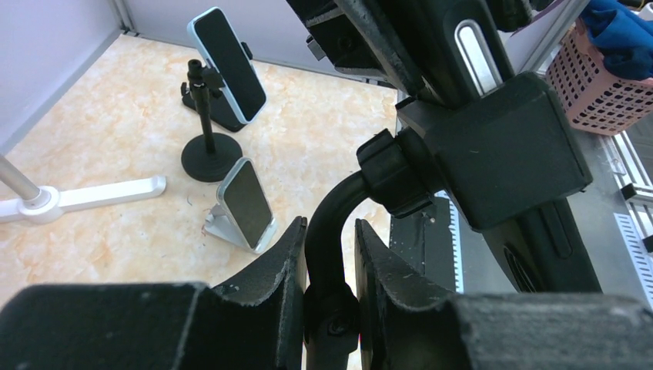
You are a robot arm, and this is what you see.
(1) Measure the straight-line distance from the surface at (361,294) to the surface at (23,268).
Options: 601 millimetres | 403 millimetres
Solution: 601 millimetres
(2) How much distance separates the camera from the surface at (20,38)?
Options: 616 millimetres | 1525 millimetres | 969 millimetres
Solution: 616 millimetres
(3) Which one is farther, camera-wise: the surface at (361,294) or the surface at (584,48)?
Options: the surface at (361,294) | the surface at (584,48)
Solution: the surface at (584,48)
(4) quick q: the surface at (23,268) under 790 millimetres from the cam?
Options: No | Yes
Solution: Yes
